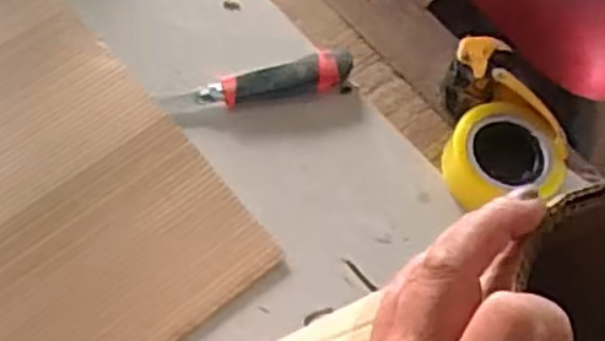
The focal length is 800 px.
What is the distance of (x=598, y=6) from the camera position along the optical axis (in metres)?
1.20

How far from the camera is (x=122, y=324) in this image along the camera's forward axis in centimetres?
74.0

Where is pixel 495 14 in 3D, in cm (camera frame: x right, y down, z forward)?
(29.6, -24.1, 124.4)

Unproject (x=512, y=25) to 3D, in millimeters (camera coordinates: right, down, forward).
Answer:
(320, -222, 1237)

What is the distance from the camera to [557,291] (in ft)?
1.19

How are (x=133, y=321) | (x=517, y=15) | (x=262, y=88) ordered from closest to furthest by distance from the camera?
(x=133, y=321) → (x=262, y=88) → (x=517, y=15)

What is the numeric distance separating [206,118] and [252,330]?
23.1 cm

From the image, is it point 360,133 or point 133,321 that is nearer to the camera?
point 133,321

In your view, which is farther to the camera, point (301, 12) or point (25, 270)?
point (301, 12)

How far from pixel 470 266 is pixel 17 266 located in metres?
0.56

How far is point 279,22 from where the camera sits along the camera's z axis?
2.929ft

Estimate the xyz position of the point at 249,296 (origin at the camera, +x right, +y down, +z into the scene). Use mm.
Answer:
(-50, 120, 767)

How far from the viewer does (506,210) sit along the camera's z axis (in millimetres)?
316

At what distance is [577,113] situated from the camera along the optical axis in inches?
50.71

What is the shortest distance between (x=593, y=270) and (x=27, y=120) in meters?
0.63

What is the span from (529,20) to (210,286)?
0.70m

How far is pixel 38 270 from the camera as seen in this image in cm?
75.5

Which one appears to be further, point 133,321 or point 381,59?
point 381,59

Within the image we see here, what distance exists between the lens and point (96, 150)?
32.29 inches

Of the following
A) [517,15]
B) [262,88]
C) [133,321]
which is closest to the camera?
[133,321]

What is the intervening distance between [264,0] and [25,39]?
0.27 metres

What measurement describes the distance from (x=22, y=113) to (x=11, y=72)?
52 mm

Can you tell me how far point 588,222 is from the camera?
358 millimetres
